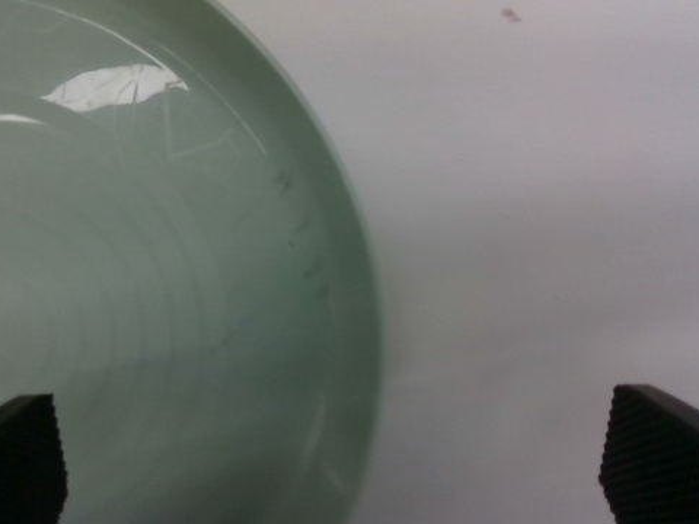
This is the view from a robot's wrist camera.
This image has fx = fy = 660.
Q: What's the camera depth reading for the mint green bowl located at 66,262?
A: 0.156 m
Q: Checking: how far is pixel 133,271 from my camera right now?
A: 0.162 m
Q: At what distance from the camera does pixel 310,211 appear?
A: 0.162 m
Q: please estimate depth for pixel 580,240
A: 0.176 m
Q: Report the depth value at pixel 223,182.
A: 0.161 m
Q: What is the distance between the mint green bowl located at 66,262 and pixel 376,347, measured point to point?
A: 0.080 m
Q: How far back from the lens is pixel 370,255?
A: 0.166 m
